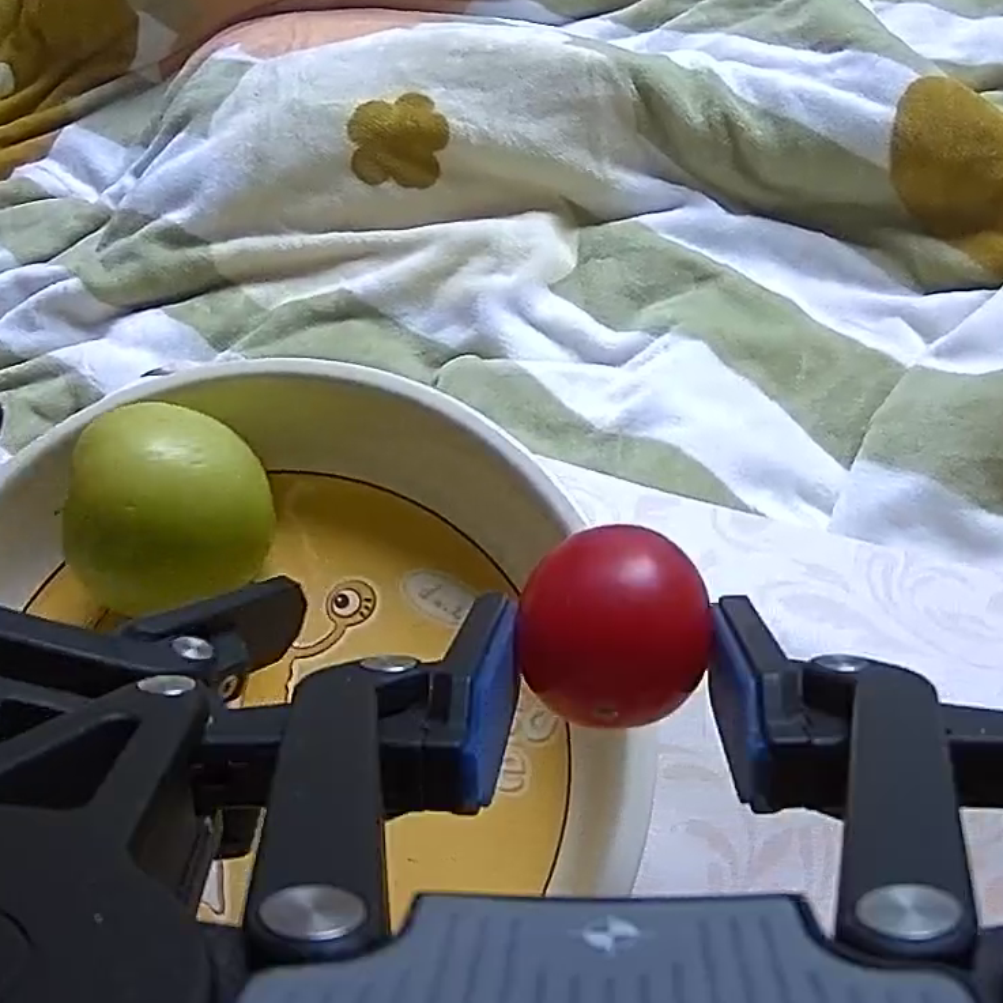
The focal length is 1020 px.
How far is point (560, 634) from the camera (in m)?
0.129
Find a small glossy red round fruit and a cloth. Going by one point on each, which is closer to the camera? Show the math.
Small glossy red round fruit: pixel (611, 613), depth ~ 12.9 cm
Cloth: pixel (800, 140), depth ~ 56.4 cm
Compare the depths: 12.9 < 56.4
Closer: small glossy red round fruit
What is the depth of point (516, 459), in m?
0.228
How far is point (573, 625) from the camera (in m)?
0.129
